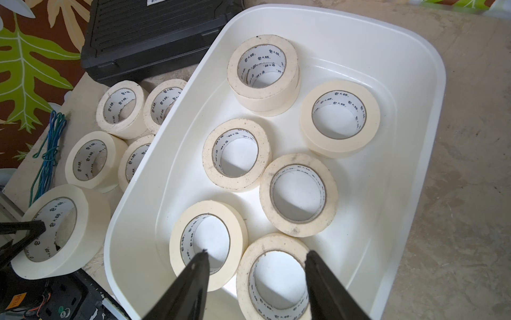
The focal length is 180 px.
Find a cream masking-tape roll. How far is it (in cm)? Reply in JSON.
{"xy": [345, 97], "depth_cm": 29.9}
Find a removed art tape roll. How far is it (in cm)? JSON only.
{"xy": [59, 215], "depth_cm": 28.3}
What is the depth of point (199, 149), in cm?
33.9
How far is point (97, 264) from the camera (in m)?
0.334
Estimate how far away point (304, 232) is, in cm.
24.6
